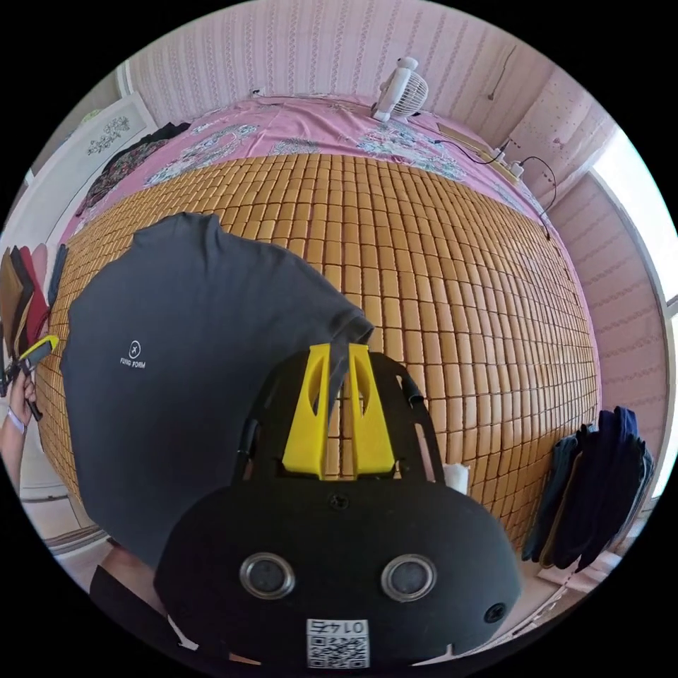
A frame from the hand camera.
Query: The spot at x=381, y=285 vs the spot at x=369, y=182: is the first one nearer the camera?
Result: yes
Query: Give me the range from the camera to the spot at x=190, y=450. No need to be exact.
Result: 18 centimetres
Query: What distance is the spot at x=438, y=263 from the camera at? No need to be exact.
Result: 27 centimetres
